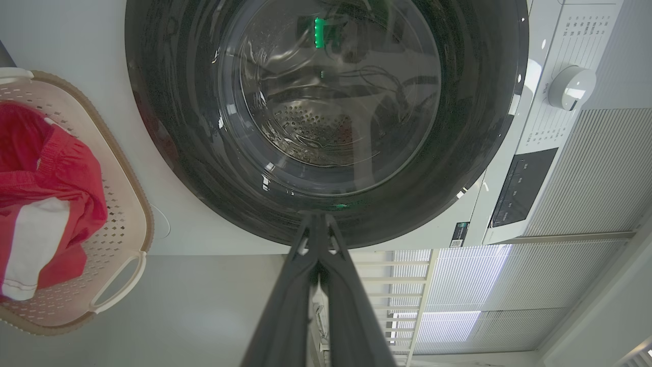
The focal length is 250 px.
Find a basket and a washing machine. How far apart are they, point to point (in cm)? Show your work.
Basket: at (62, 307), depth ≈ 30.6 cm
Washing machine: at (340, 107), depth ≈ 38.7 cm
Offset across the image ≈ 46.4 cm
Depth offset = 38.7 − 30.6 = 8.1 cm
Total distance = √(offset across the image² + depth offset²) = √(46.4² + 8.1²) = 47.1 cm
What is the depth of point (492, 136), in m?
0.32
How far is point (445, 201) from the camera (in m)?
0.38
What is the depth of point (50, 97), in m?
0.31
